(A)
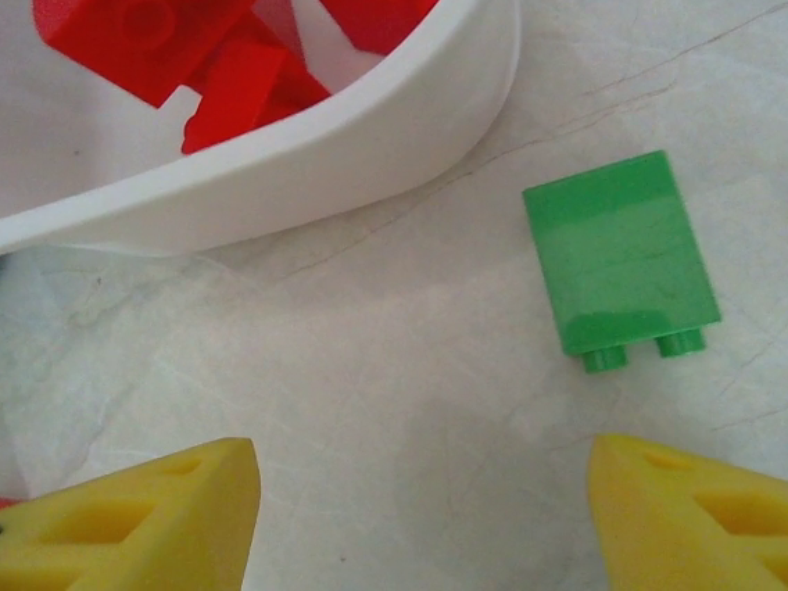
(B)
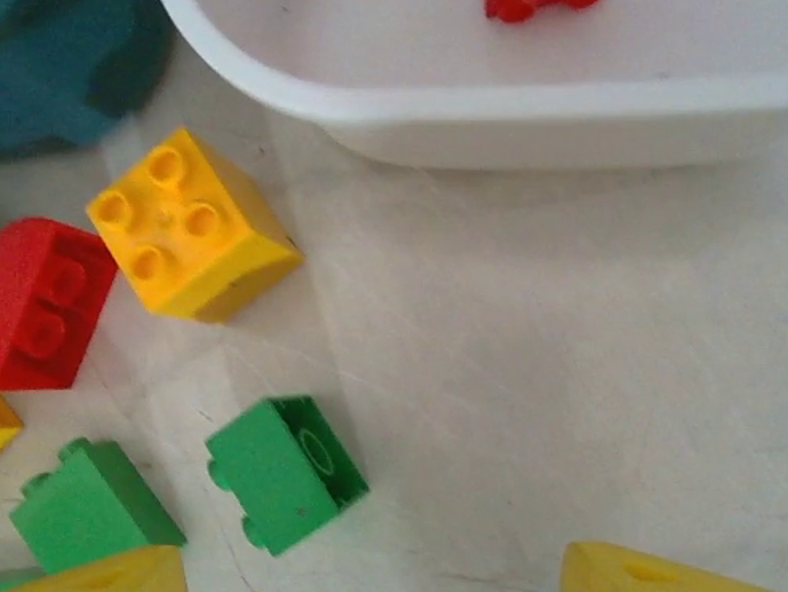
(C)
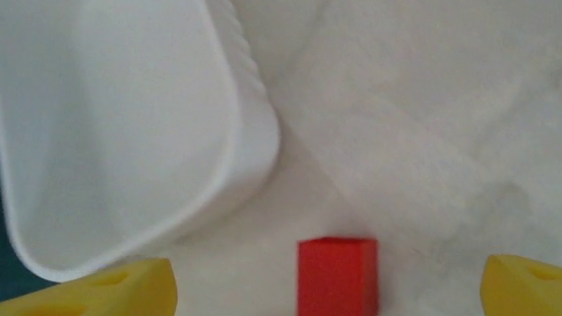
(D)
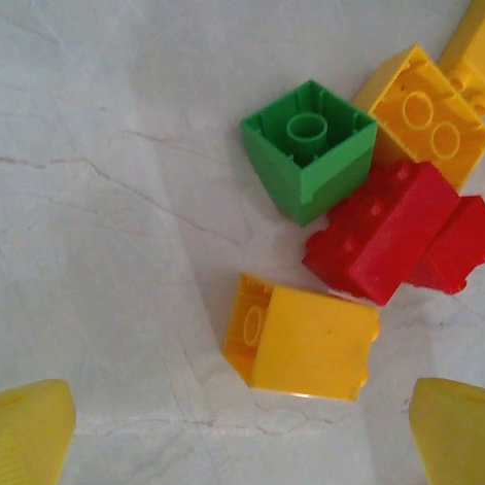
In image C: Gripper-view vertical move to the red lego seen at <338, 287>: down
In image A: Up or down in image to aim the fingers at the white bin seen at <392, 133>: up
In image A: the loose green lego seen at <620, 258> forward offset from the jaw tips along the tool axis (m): 0.036
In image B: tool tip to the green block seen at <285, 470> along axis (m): 0.046
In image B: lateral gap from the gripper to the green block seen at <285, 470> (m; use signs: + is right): -0.019
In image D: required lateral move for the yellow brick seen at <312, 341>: right
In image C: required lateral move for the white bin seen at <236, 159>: left
